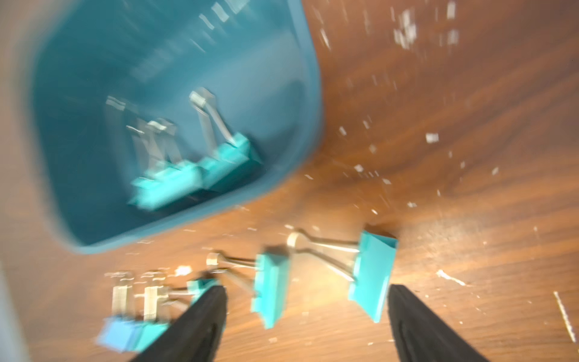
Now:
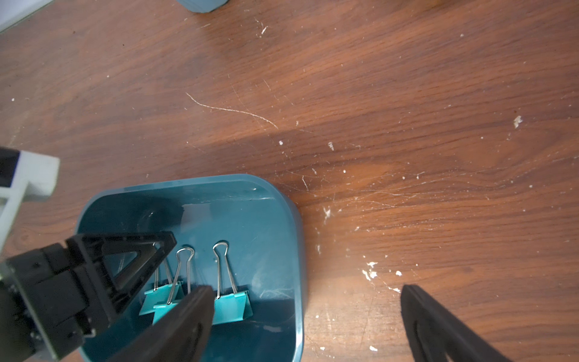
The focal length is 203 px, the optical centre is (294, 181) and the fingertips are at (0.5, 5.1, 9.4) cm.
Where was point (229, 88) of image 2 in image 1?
out of view
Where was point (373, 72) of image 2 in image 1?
out of view
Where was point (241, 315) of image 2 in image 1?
[243, 155]
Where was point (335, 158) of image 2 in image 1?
out of view
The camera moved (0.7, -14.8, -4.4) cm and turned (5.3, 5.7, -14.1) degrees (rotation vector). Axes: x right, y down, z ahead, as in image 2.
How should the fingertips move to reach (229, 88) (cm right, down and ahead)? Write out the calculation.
Match in image 1: out of view, so can't triangulate
Estimated depth ≈ 25.9 cm
Right of the camera ≈ -8.2 cm
Down from the camera ≈ -11.2 cm
From the fingertips = (right, down, depth) - fingertips = (-8.2, -11.2, 25.9) - (0.5, 5.1, 9.4) = (-8.7, -16.3, 16.5) cm
Is that point where the fingertips would close? no
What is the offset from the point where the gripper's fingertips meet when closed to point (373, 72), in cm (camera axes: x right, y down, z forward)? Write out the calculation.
Match in image 1: out of view, so can't triangulate
Estimated depth ≈ 21.7 cm
Right of the camera ≈ 8.5 cm
Down from the camera ≈ -10.9 cm
From the fingertips = (right, down, depth) - fingertips = (8.5, -10.9, 21.7) - (0.5, 5.1, 9.4) = (8.0, -16.0, 12.3) cm
Is that point where the fingertips would close? no
